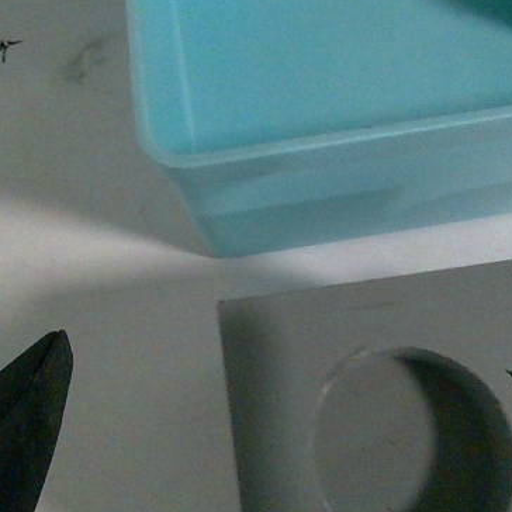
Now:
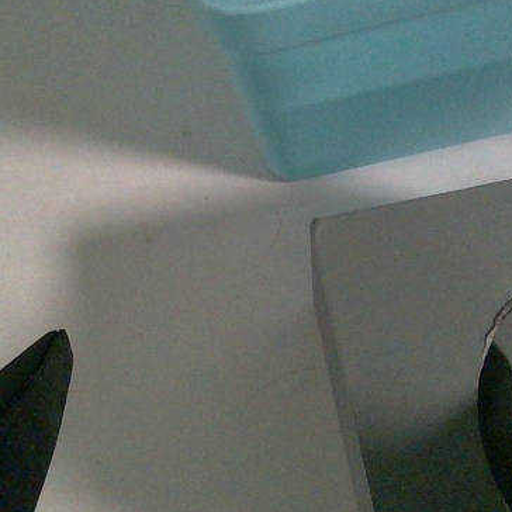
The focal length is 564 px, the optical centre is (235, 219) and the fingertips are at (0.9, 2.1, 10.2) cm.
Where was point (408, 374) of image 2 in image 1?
[270, 409]
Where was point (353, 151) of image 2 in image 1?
[271, 240]
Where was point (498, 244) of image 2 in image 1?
[337, 326]
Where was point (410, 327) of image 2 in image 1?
[274, 378]
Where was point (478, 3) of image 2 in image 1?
[350, 162]
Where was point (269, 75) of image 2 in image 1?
[203, 196]
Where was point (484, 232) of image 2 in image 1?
[329, 318]
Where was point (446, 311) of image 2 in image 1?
[298, 369]
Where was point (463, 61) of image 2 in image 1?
[344, 190]
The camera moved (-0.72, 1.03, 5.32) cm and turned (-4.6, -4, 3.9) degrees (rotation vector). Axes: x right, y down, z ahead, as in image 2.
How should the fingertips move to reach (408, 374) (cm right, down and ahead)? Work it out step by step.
Same point in image 1: (270, 409)
Lens distortion: small
With the camera's turn undone = (270, 409) rotated by (4.6, 4, -3.9) degrees = (320, 357)
Parallax in x = 320 − 408 = -88 px
Pixels from centre = 320 − 235 = 85 px
Depth = (focal length × move right − pixels from centre × move ahead) / parallax = (564 × (-0.72) − 85 × 5.32) / (-88) = (-406.08 − 452.2) / (-88) = -858.28 / (-88) = 9.8 cm
Right of the camera = (x − centre x) × depth / focal length = (408 − 235) × 9.8 / 564 = 3.0 cm
Down from the camera = (y − centre y) × depth / focal length = (374 − 219) × 9.8 / 564 = 2.7 cm
Offset = (right, down, depth) − fingertips = (3.0, 2.7, 9.8) − (0.9, 2.1, 10.2) = (2.1, 0.6, -0.4) cm
Between the fingers? maybe
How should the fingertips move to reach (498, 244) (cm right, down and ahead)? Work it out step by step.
Same point in image 1: (337, 326)
Lens distortion: small
With the camera's turn undone = (337, 326) rotated by (4.6, 4, -3.9) degrees = (382, 272)
Parallax in x = 382 − 498 = -116 px
Pixels from centre = 382 − 235 = 147 px
Depth = (focal length × move right − pixels from centre × move ahead) / parallax = (564 × (-0.72) − 147 × 5.32) / (-116) = (-406.08 − 782.04) / (-116) = -1188.12 / (-116) = 10.2 cm
Right of the camera = (x − centre x) × depth / focal length = (498 − 235) × 10.2 / 564 = 4.8 cm
Down from the camera = (y − centre y) × depth / focal length = (244 − 219) × 10.2 / 564 = 0.5 cm
Offset = (right, down, depth) − fingertips = (4.8, 0.5, 10.2) − (0.9, 2.1, 10.2) = (3.9, -1.6, 0.0) cm
Between the fingers? maybe
